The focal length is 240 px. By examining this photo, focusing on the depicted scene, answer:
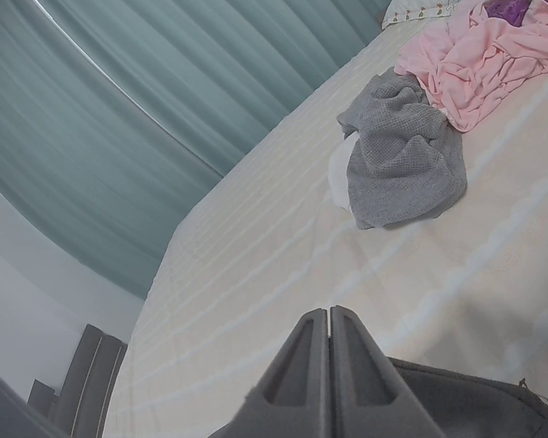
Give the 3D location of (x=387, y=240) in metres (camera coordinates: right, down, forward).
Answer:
(0.122, 0.026, 0.247)

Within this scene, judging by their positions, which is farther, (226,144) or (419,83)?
(226,144)

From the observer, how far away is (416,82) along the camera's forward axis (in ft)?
0.790

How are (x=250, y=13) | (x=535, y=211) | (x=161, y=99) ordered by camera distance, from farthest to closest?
(x=161, y=99) > (x=250, y=13) > (x=535, y=211)

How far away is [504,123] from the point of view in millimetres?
185

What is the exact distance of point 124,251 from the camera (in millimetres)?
2084

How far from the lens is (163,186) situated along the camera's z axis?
5.536 ft

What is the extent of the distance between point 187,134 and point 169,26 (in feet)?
2.121

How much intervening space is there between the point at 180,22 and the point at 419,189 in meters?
1.502

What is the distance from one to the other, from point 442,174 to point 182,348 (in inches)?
21.62

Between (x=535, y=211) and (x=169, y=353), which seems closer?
(x=535, y=211)

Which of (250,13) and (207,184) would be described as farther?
(207,184)

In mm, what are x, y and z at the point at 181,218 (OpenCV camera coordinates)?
(-700, 8, 1846)

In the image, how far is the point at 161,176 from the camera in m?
1.637

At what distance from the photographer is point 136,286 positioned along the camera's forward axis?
2.377m

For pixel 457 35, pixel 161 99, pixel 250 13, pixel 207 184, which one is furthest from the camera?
pixel 207 184

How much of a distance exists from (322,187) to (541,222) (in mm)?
332

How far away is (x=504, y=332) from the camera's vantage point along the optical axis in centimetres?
11.5

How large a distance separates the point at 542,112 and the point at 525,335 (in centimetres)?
23.5

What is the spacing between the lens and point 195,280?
650mm

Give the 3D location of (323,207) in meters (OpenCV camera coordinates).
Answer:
(0.078, -0.018, 0.381)

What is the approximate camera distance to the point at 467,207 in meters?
0.187
